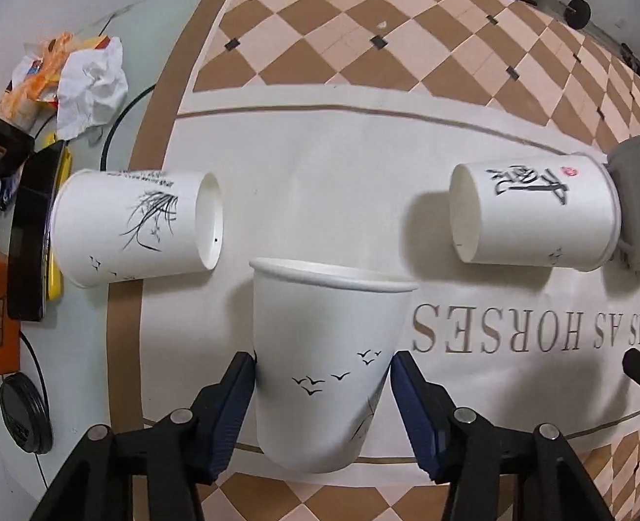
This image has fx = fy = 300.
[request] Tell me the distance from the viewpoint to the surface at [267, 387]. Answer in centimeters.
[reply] roughly 10.2 centimeters
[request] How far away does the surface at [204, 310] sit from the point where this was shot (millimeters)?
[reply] roughly 173 millimeters
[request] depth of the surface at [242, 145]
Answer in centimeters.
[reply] roughly 18.4 centimeters
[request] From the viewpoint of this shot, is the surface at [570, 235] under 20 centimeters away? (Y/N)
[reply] Y
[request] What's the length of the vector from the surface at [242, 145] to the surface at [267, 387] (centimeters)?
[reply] roughly 15.1 centimeters
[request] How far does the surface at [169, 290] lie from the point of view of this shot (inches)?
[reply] roughly 6.9 inches
